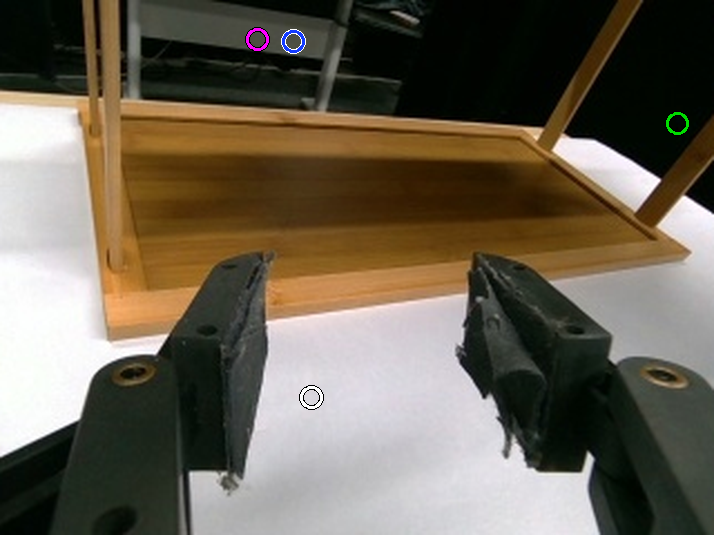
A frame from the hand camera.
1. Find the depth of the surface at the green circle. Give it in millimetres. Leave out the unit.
1133
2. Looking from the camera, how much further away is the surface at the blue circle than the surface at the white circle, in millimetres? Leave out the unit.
1621
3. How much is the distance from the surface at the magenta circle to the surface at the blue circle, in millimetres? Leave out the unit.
141
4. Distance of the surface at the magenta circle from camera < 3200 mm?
yes
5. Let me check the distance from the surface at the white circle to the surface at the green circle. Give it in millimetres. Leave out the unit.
1240
